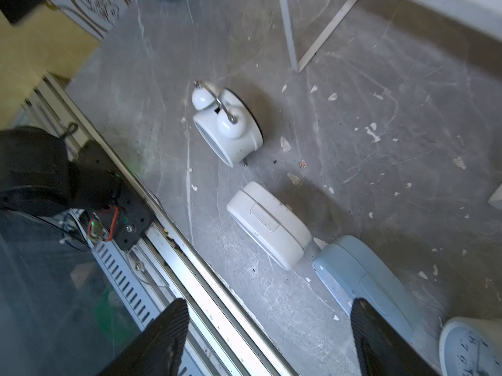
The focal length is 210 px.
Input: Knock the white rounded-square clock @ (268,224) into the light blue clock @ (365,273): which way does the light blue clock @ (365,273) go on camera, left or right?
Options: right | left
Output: right
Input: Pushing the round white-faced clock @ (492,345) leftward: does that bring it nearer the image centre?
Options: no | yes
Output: yes
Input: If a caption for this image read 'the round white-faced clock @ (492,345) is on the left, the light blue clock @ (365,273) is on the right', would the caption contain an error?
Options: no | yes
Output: yes
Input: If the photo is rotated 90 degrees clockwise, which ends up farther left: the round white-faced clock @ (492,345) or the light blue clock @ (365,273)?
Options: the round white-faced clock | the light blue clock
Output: the round white-faced clock
